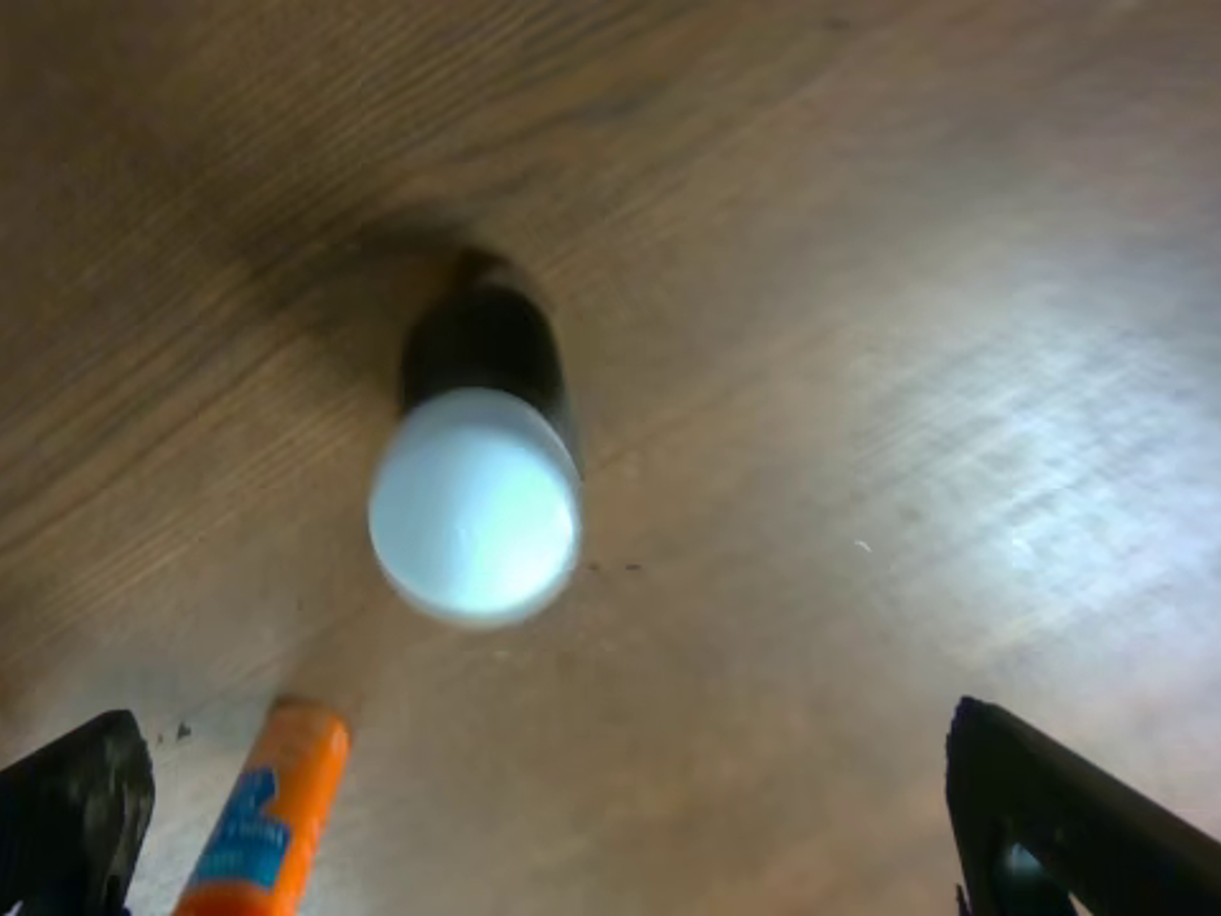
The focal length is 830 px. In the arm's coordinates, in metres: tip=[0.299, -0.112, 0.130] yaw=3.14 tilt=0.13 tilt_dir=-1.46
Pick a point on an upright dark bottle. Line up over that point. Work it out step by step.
Upright dark bottle: pixel (476, 497)
Where the gripper would land: (519, 642)
Error right in the image ≈ -0.006 m
Error up in the image ≈ 0.022 m
Image right, in the arm's axes = (cos(yaw), sin(yaw)) = (cos(3.14), sin(3.14)) = (-1.000, 0.002)
Image up, in the arm's axes = (-sin(yaw), cos(yaw)) = (-0.002, -1.000)
Move = error right × image right + error up × image up = -0.006 × (-1.000, 0.002) + 0.022 × (-0.002, -1.000) = (0.006, -0.022) m
Goal = tip + move = (0.299, -0.112) + (0.006, -0.022) = (0.305, -0.134) m
Length of the move = √(0.006² + (-0.022)²) = 0.023 m
Lined up already (within 0.02 m)? 0.023 ≥ 0.02, so no
